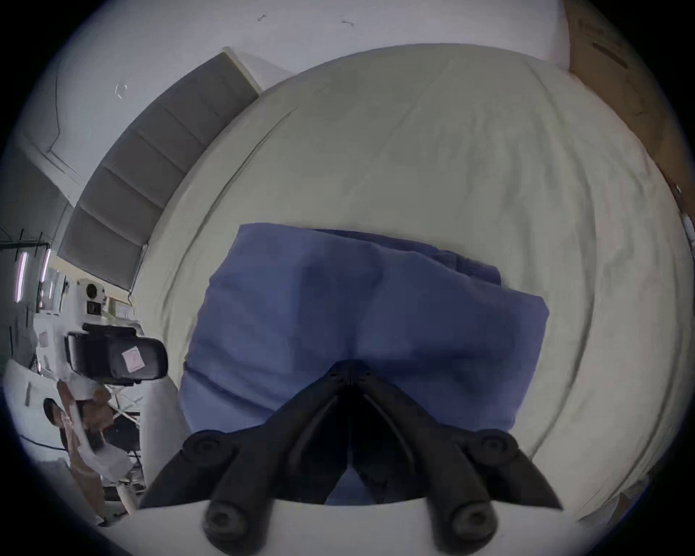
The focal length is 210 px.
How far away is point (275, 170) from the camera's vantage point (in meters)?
0.24

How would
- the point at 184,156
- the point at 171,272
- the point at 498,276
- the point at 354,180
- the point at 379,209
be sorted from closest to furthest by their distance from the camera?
the point at 498,276, the point at 379,209, the point at 354,180, the point at 171,272, the point at 184,156

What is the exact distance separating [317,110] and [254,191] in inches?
7.96

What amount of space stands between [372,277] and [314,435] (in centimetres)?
9.9

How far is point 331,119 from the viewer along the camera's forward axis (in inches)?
9.82

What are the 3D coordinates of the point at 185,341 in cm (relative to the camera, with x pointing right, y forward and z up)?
(-20.4, 20.1, -8.0)

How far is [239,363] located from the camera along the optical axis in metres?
0.14

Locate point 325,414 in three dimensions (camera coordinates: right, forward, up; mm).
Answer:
(-8, 66, -51)

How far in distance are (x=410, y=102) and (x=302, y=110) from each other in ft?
0.75

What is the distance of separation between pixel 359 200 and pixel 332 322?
0.338 feet

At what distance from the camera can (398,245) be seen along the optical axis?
13.6cm

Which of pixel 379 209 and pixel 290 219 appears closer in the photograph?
pixel 379 209

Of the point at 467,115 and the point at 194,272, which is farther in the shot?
the point at 194,272

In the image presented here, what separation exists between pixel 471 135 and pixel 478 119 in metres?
0.04

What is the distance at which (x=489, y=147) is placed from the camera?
0.14m

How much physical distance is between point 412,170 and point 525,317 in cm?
14.4

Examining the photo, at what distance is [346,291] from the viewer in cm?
13.6

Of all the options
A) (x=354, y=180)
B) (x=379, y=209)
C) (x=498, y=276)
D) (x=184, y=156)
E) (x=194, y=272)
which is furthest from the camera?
(x=184, y=156)

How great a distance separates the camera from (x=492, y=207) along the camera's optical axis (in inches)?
4.78

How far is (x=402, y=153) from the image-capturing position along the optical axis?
171 millimetres

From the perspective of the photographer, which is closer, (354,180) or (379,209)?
(379,209)

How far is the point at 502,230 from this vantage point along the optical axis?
11.4cm

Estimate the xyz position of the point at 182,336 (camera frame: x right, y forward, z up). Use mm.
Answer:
(-217, 208, -76)
